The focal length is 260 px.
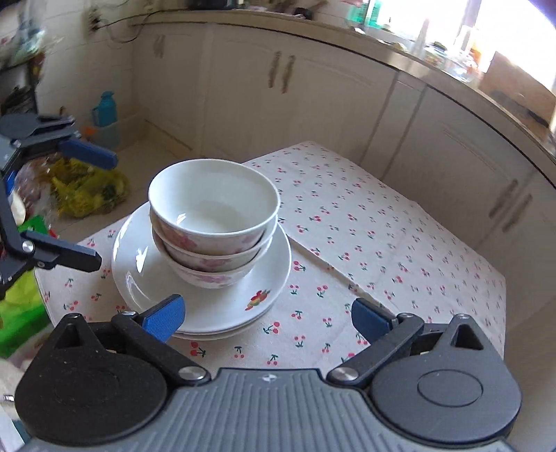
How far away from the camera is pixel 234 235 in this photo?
0.176 metres

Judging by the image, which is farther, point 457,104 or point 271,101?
point 271,101

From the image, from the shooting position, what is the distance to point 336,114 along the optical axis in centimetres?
72.1

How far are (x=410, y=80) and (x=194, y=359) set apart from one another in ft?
2.499

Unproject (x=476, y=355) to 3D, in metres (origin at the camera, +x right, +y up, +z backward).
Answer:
(0.058, -0.032, -0.049)

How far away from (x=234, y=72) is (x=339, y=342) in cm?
100.6

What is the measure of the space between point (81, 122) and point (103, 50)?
1.618ft

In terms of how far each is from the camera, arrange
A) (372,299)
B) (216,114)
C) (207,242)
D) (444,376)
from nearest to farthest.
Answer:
(444,376)
(207,242)
(372,299)
(216,114)

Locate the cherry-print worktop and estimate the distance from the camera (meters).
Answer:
[382, 223], 0.410 meters

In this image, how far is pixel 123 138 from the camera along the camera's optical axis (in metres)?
1.343

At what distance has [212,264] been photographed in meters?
0.189

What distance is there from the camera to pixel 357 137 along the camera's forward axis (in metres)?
0.721

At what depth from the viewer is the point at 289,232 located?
0.353 meters

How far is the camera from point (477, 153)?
19.41 inches

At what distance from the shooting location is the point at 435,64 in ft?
2.213

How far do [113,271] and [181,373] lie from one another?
19.8 centimetres

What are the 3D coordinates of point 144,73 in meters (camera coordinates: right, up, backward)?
(-0.776, 1.028, -1.234)

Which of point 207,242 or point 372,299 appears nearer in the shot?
point 207,242
